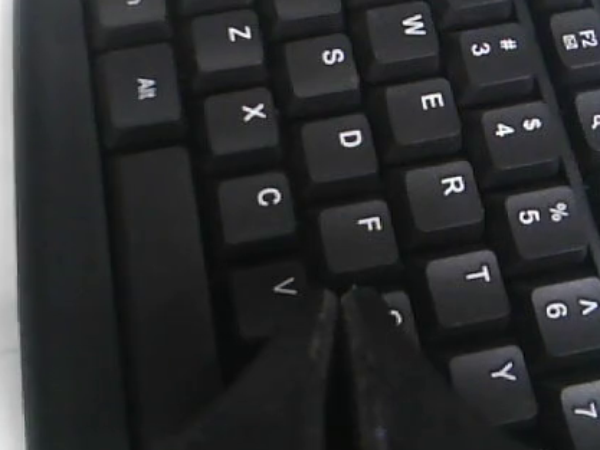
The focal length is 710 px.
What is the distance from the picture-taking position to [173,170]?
147 millimetres

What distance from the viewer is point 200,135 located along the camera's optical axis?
0.15m

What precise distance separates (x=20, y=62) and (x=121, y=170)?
0.04m

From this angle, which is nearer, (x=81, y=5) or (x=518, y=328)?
(x=518, y=328)

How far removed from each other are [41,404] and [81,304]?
0.066 feet

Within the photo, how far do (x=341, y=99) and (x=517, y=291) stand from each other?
54mm

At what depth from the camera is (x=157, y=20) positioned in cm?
15.5

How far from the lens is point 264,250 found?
0.14m

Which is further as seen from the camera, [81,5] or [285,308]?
[81,5]

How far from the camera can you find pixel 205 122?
14.9 centimetres

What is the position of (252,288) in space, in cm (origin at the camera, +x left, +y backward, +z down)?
(0.9, -14.1, 1.2)

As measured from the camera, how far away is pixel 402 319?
139 millimetres

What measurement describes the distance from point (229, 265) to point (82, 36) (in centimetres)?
6.2

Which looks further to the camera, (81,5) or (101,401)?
(81,5)

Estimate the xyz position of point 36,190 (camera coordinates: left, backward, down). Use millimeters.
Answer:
(55, -152, -7)

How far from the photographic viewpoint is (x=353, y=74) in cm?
15.1

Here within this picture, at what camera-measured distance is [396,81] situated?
0.504ft

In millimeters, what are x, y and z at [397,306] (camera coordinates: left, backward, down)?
(-19, -139, 16)

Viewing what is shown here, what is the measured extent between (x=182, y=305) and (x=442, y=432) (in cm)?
7.8

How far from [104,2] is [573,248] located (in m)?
0.11

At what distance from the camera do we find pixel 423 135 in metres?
0.15
